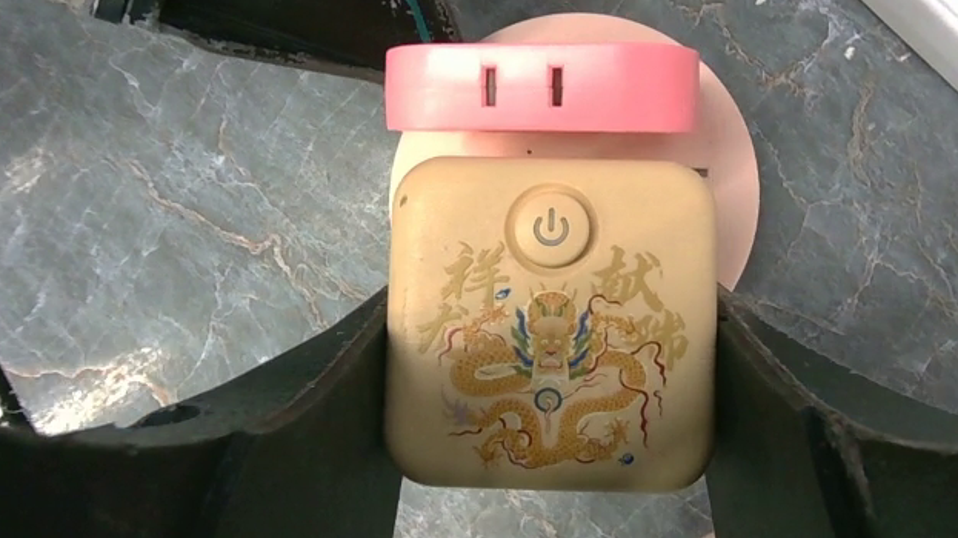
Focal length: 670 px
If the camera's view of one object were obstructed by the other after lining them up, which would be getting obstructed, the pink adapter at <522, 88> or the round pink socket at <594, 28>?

the round pink socket

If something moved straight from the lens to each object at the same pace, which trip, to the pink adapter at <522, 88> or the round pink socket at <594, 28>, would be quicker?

the pink adapter

